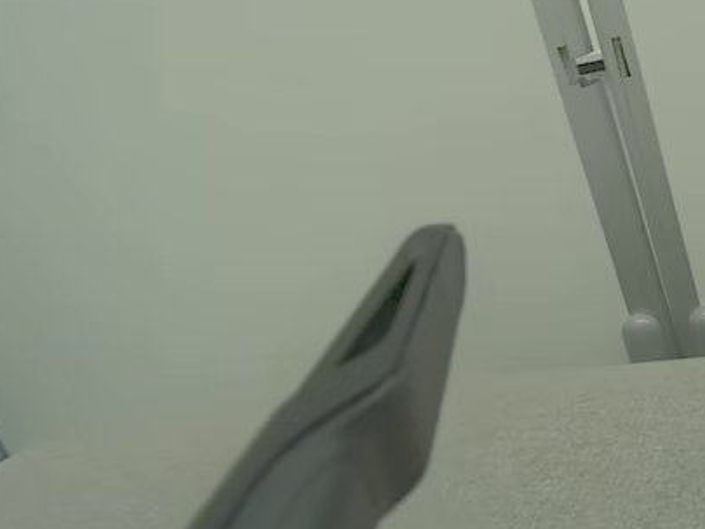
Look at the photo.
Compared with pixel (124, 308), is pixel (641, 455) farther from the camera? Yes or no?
No
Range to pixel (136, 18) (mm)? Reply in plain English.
936 mm from the camera.
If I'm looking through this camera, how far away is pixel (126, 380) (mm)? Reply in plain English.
1221 mm.
